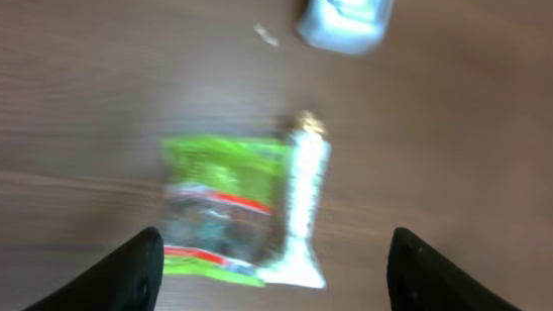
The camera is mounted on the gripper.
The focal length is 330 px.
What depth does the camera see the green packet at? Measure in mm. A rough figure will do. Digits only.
377
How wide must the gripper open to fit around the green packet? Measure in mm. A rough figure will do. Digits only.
127
